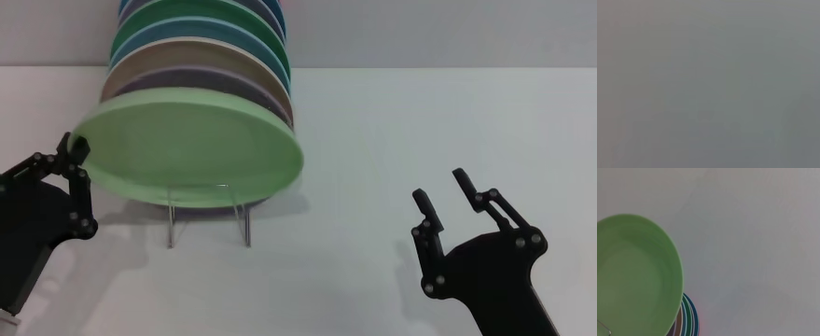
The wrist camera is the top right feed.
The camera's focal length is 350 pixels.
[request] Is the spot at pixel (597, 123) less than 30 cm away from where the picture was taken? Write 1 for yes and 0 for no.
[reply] 0
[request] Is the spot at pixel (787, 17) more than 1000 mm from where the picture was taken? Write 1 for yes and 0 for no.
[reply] 0
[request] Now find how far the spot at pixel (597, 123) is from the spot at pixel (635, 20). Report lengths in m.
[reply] 0.144 m
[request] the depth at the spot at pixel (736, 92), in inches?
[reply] 19.0 in
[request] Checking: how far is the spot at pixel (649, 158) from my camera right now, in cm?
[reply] 44.4 cm
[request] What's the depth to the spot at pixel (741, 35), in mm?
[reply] 501 mm
